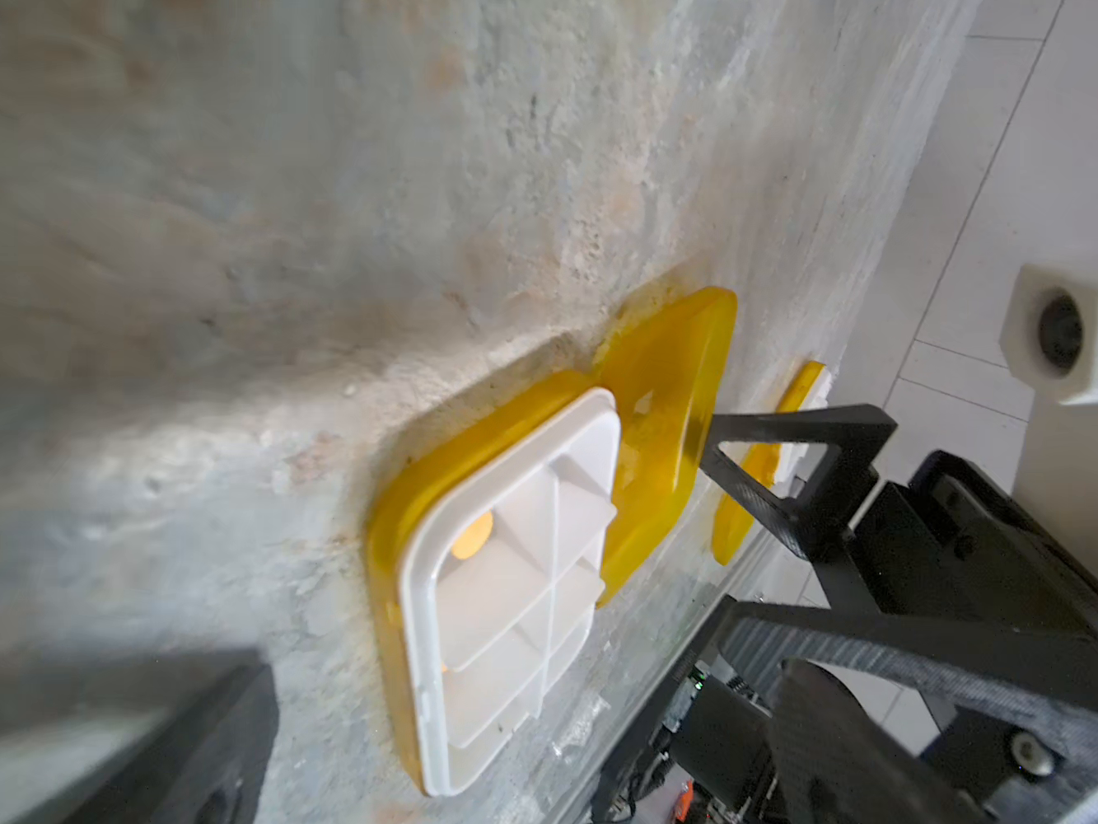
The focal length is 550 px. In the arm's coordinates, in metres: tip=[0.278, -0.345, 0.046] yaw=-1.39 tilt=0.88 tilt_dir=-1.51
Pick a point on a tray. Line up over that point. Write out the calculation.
Tray: pixel (506, 586)
Where the gripper would land: (450, 619)
Gap right in the picture ≈ 0.017 m
Gap up in the picture ≈ -0.009 m, ignoring height (the point only appears above the landing spot because of the viewpoint)
Picture right, in the arm's axes = (cos(yaw), sin(yaw)) = (cos(-1.39), sin(-1.39)) = (0.180, -0.984)
Picture up, in the arm's axes = (-sin(yaw), cos(yaw)) = (0.984, 0.180)
Move = gap right × picture right + gap up × picture up = 0.017 × (0.180, -0.984) + (-0.009) × (0.984, 0.180) = (-0.006, -0.018) m
Target = tip + move = (0.278, -0.345) + (-0.006, -0.018) = (0.272, -0.363) m
Distance to move = √((-0.006)² + (-0.018)²) = 0.019 m
Lined up to begin with (within 0.02 m)? 0.019 < 0.02, so yes
